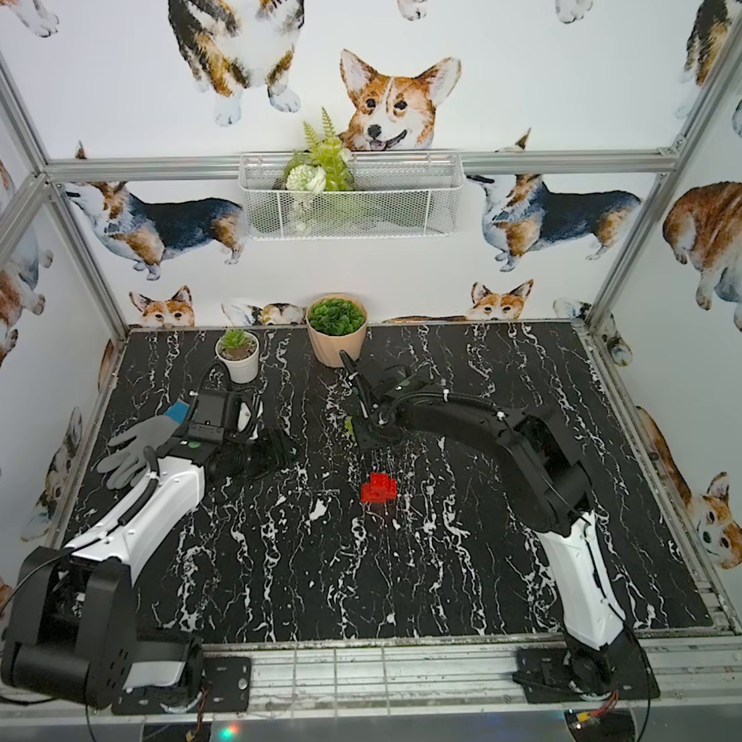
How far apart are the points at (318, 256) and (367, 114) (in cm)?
33.3
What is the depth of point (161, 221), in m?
1.05
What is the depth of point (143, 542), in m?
0.50
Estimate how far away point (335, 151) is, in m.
0.84
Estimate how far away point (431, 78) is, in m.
0.86
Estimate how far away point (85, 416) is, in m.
1.10
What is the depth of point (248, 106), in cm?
88.5
